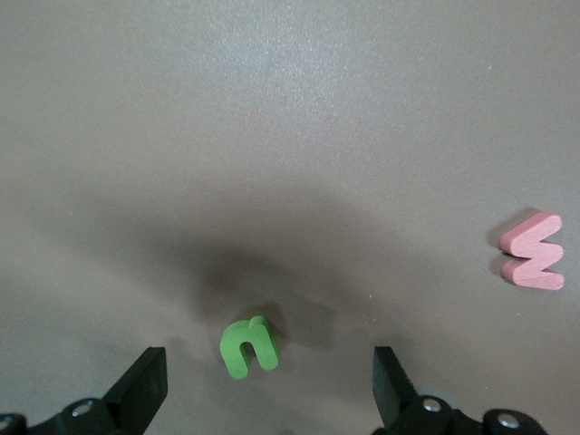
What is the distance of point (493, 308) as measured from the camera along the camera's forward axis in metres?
0.166

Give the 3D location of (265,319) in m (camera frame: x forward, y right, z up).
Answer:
(0.162, -0.013, -0.045)

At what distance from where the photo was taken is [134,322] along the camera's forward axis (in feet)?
0.522

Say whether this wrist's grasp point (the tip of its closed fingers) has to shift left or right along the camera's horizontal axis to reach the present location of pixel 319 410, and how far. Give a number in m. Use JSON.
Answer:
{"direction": "right", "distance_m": 0.024}

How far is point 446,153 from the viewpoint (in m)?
0.150

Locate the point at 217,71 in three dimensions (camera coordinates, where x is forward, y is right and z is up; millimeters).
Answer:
(139, -30, 60)

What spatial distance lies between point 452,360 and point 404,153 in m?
0.104

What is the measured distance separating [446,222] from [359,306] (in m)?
0.055

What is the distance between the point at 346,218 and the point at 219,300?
0.068 m

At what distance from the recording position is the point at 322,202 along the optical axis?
6.00 inches

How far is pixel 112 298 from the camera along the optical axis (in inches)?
6.16

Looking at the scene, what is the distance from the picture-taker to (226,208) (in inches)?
5.95

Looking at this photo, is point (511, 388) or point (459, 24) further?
point (511, 388)

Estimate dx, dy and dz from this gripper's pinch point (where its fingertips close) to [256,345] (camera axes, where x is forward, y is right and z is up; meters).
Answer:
(-0.005, -0.006, 0.006)

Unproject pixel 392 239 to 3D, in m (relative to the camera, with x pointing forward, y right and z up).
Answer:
(0.157, 0.045, -0.008)

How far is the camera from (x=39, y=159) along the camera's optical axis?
0.469 feet

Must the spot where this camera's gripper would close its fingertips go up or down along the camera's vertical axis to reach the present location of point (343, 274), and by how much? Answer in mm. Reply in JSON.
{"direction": "up", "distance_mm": 38}

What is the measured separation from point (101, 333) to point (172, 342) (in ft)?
0.105

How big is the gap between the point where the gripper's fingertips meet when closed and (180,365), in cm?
4.3

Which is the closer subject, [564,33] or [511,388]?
[564,33]

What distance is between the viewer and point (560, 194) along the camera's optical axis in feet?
0.512

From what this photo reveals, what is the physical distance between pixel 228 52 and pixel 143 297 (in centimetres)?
11.1

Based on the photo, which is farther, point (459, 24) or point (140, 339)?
point (140, 339)

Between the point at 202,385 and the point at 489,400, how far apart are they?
144 millimetres

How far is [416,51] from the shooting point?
0.463 feet
